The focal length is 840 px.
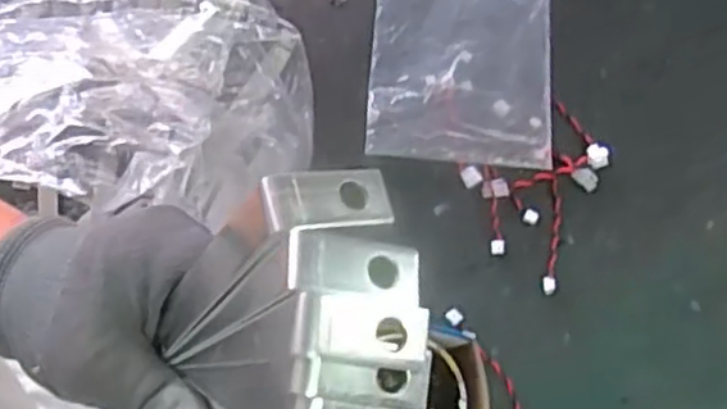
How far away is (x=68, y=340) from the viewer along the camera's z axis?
28.1cm

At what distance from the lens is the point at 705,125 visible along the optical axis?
742 millimetres

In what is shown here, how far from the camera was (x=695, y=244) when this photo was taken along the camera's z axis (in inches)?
28.08

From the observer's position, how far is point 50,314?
286 millimetres

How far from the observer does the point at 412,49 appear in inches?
28.71

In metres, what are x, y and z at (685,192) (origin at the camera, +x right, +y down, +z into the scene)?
(0.264, -0.010, 0.722)

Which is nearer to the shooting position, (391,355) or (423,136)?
(391,355)

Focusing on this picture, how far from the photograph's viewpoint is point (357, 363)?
0.199m

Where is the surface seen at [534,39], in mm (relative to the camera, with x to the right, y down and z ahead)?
(147, -144, 745)

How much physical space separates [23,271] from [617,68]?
23.24 inches

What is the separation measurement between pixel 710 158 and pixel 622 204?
0.088m

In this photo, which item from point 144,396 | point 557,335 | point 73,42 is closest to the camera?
point 144,396

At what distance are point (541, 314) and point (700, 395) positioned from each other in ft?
0.443

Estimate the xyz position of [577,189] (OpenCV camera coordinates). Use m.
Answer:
(0.175, -0.013, 0.712)

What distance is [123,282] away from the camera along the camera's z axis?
279 mm

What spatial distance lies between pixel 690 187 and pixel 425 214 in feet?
0.728

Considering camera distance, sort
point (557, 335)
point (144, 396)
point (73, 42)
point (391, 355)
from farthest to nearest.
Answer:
point (557, 335) → point (73, 42) → point (144, 396) → point (391, 355)

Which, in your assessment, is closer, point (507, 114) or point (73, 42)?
point (73, 42)

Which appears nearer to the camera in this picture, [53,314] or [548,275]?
[53,314]

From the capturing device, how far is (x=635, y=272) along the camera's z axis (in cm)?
70.2

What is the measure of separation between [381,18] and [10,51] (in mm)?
323

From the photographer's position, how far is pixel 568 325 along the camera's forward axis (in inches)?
27.04

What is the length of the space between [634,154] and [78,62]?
457 millimetres
